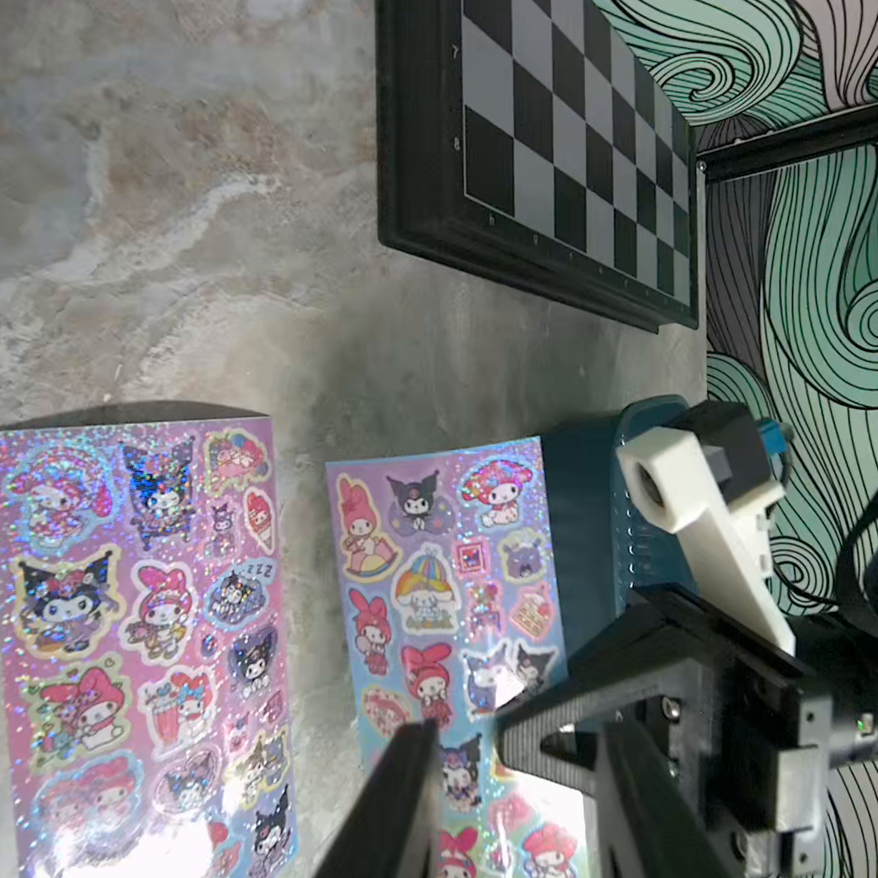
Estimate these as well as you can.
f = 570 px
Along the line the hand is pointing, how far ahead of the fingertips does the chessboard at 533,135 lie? 29.0 cm.
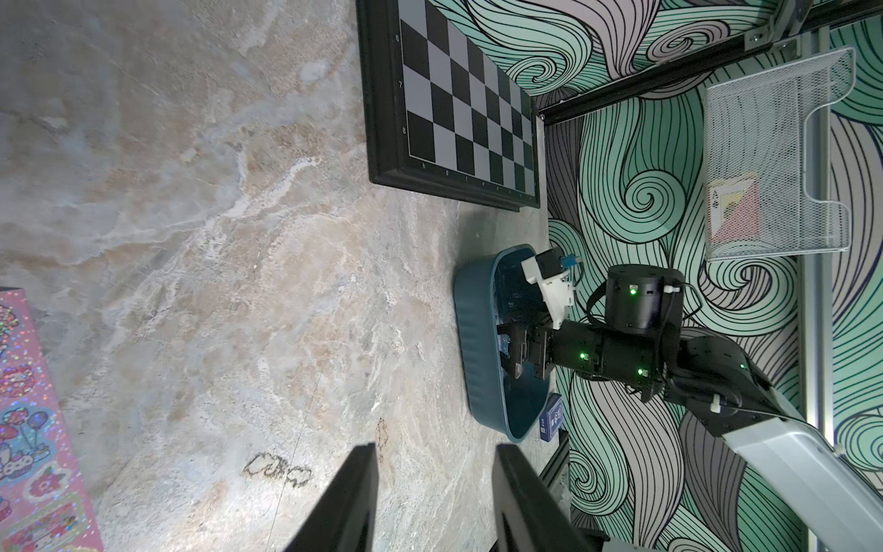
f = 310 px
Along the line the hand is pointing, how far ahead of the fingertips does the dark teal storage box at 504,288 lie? 39.4 cm.
